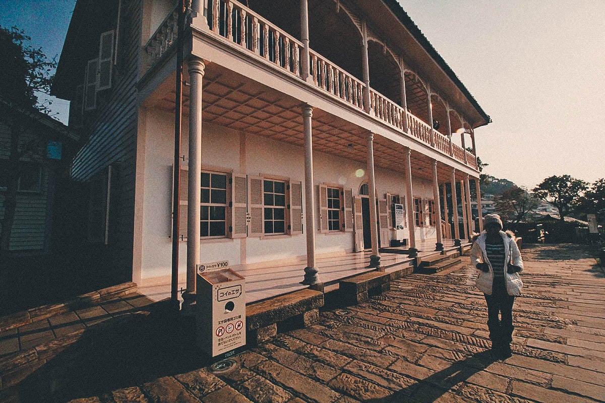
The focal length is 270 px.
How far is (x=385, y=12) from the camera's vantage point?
7.17m

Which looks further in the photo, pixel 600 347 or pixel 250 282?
pixel 250 282

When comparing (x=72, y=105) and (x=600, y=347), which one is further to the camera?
(x=72, y=105)

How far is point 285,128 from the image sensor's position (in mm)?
6859

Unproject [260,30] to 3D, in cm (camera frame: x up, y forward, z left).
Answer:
(524, 829, 128)

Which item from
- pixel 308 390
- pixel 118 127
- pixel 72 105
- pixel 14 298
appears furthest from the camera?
pixel 72 105

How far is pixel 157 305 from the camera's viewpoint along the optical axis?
379cm

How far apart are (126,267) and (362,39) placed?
7738 millimetres

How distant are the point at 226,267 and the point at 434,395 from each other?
250 centimetres

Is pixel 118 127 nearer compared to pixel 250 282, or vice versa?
pixel 250 282

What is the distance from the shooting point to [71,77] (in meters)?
10.8

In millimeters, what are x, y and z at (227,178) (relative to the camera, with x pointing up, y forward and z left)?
(566, 6508, 1819)

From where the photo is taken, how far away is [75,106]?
9055 mm

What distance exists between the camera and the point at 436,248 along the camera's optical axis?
33.1ft

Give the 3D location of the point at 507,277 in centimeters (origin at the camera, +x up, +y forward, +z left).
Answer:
(-87, 309, -235)

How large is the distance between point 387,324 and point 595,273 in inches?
289

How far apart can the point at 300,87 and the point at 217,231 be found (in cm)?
367

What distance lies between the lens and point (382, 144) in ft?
28.5

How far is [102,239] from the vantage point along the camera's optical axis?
18.9 feet

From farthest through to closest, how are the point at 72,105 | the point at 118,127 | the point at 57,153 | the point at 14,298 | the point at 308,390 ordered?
the point at 72,105, the point at 57,153, the point at 118,127, the point at 14,298, the point at 308,390

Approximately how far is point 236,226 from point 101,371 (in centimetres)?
382

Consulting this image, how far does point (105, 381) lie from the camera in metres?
2.66

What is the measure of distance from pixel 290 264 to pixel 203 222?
2657 millimetres
